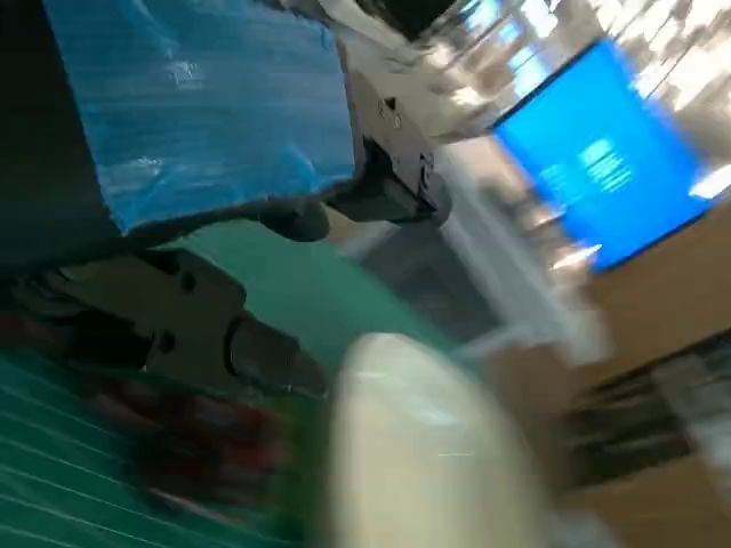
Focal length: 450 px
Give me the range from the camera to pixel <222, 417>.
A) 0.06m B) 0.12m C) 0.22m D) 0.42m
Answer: C)
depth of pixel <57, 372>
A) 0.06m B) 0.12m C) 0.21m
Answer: C)
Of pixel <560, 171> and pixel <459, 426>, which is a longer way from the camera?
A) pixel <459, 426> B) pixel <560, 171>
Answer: B)
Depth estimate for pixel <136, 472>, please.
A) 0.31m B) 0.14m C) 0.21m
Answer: C)
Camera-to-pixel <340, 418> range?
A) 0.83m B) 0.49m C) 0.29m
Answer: C)
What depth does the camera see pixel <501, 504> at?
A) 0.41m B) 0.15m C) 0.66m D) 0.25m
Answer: A)
